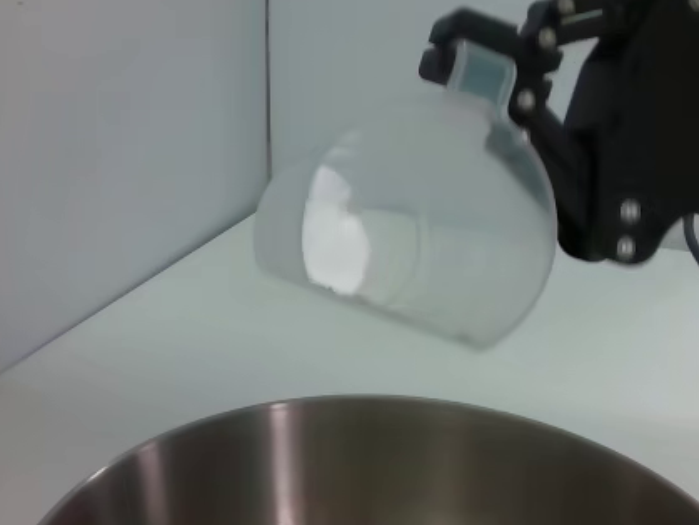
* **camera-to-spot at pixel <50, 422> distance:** 53.4 centimetres.
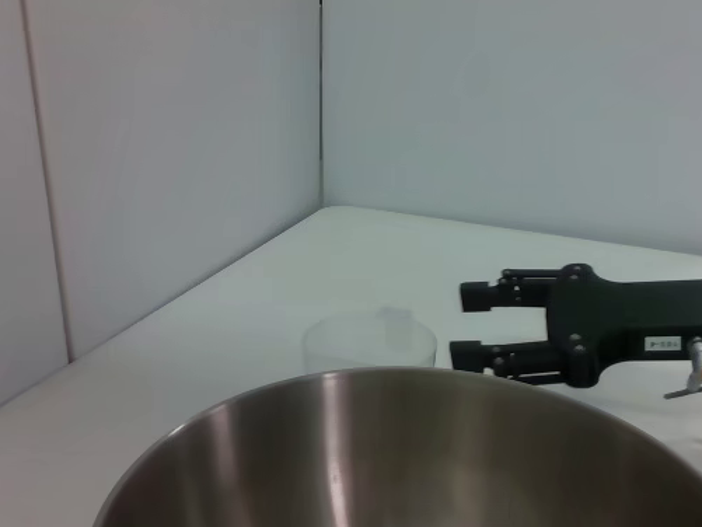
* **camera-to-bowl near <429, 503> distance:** 38.5 centimetres.
